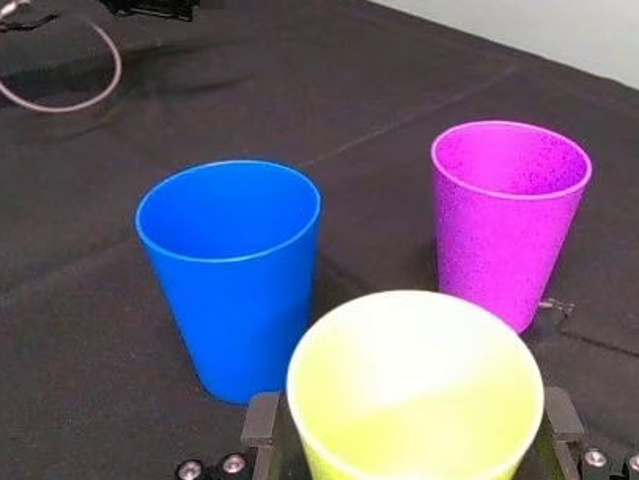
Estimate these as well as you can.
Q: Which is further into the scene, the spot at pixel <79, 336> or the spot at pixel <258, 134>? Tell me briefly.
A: My answer is the spot at pixel <258, 134>.
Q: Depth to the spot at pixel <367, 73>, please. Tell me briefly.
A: Looks like 0.526 m.
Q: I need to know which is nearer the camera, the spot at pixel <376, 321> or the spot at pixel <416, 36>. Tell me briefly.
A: The spot at pixel <376, 321> is closest.
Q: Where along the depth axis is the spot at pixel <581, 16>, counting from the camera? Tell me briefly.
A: It's about 0.781 m away.
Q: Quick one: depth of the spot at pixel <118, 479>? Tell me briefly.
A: Approximately 0.230 m.
